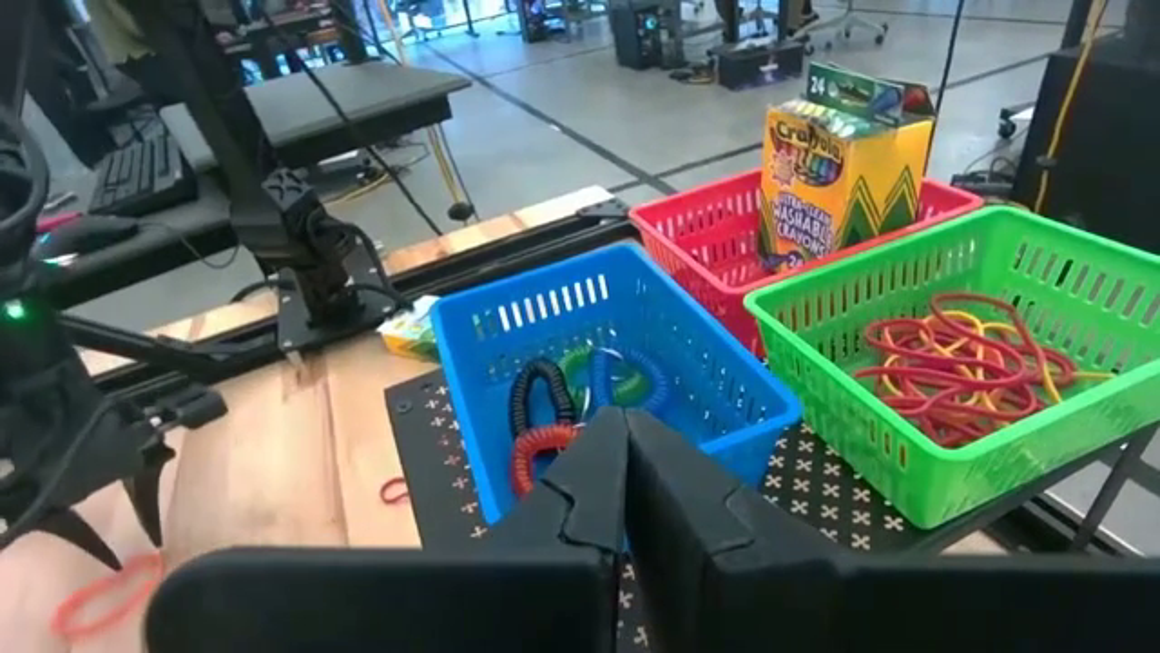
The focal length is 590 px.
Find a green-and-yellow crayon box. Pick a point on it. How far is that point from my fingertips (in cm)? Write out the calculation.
Where the fingertips would meet: at (632, 430), depth ≈ 10.9 cm
Green-and-yellow crayon box: at (847, 135), depth ≈ 27.1 cm
Forward = object depth - fingertip depth = 27.1 - 10.9 = 16.2 cm
Right of the fingertips ≈ 11.6 cm
Down from the fingertips ≈ -10.9 cm
Straight-line distance = √(forward² + right² + down²) = √(16.2² + 11.6² + (-10.9)²) = 22.7 cm
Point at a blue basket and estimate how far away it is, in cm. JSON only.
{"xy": [602, 300], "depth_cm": 32.3}
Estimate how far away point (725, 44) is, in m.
4.46
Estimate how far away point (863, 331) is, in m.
0.28
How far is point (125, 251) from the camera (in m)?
0.81
